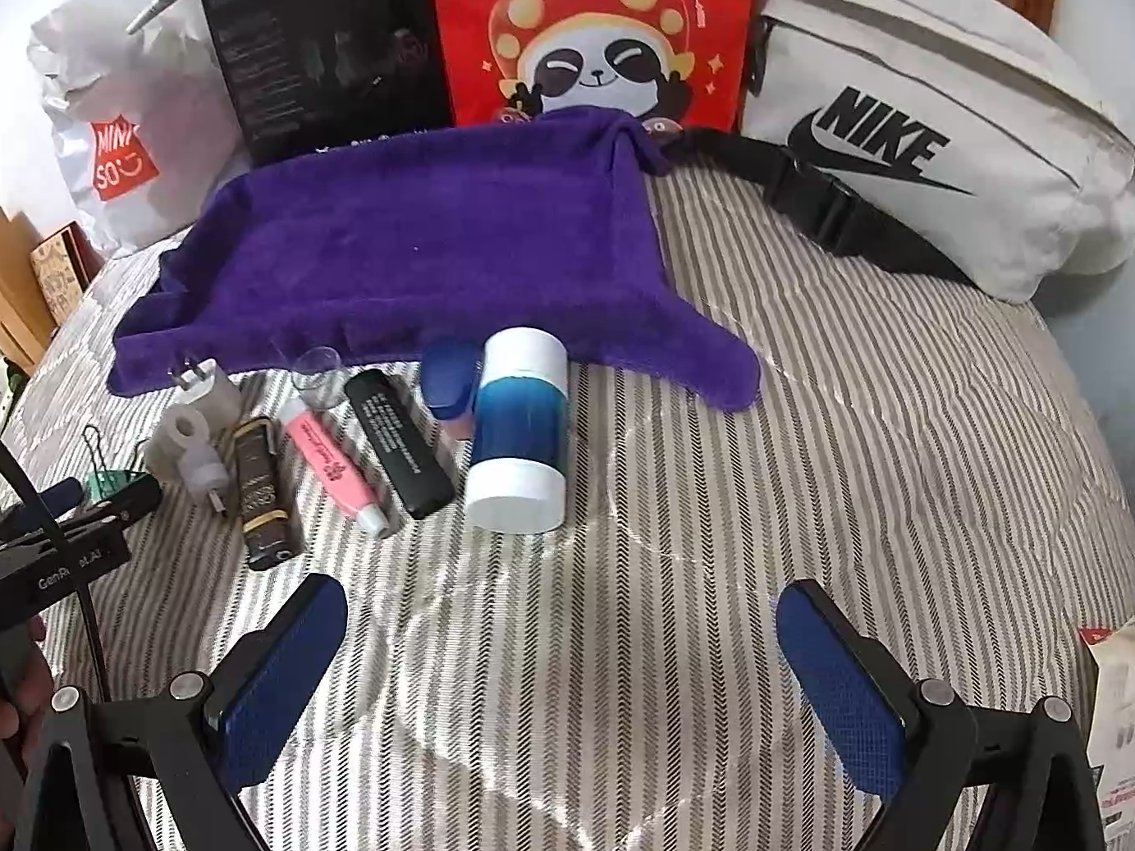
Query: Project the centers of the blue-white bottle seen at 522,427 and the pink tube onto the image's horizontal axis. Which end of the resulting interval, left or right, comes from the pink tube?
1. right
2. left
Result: 2.
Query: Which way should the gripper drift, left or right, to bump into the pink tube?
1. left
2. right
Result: 1.
